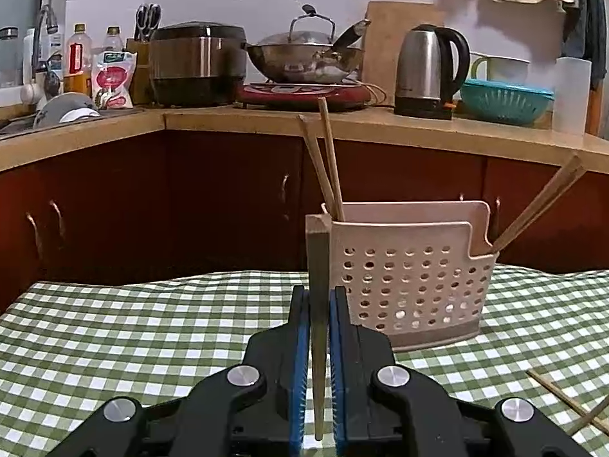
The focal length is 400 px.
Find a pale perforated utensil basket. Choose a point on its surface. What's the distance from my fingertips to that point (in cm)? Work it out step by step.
Where the fingertips would meet: at (319, 305), depth ≈ 13.1 cm
Pale perforated utensil basket: at (414, 266), depth ≈ 36.5 cm
Ahead = object depth - fingertip depth = 36.5 - 13.1 = 23.4 cm
Right of the fingertips ≈ 8.9 cm
Down from the fingertips ≈ 2.7 cm
Total distance = √(ahead² + right² + down²) = √(23.4² + 8.9² + 2.7²) = 25.2 cm
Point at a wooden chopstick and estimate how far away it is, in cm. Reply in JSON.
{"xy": [607, 429], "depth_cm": 24.7}
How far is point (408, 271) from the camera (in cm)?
36.6
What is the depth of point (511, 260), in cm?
74.7
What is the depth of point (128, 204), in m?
0.805
